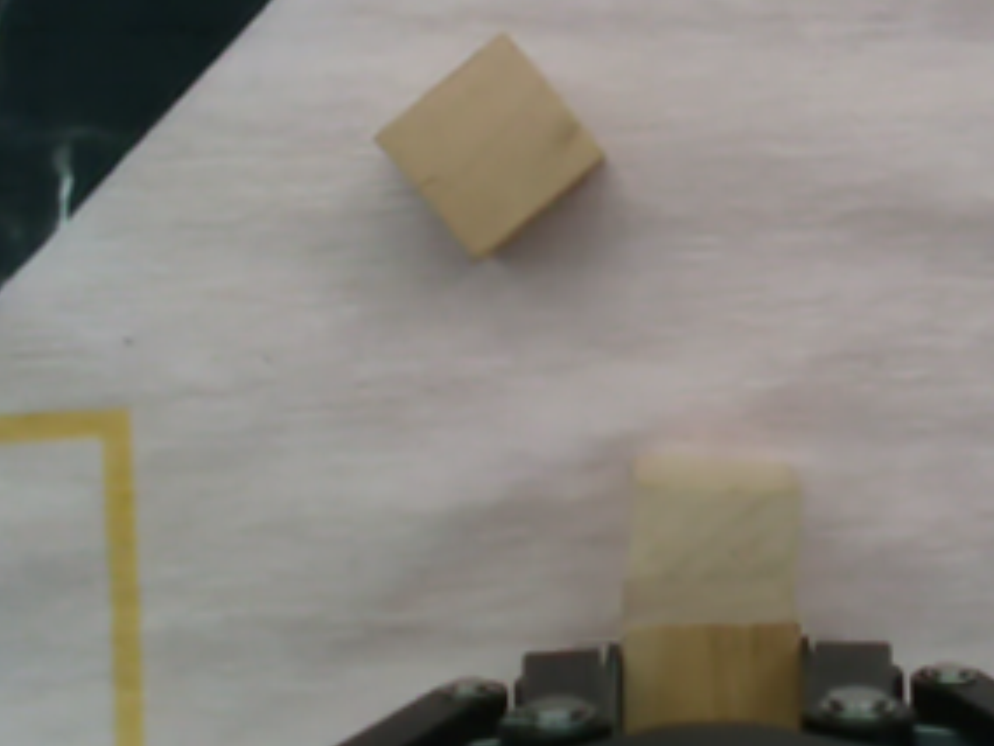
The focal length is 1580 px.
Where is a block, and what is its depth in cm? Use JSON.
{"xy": [495, 152], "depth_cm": 28.1}
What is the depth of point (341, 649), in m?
0.307
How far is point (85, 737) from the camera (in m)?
0.305
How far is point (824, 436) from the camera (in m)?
0.313
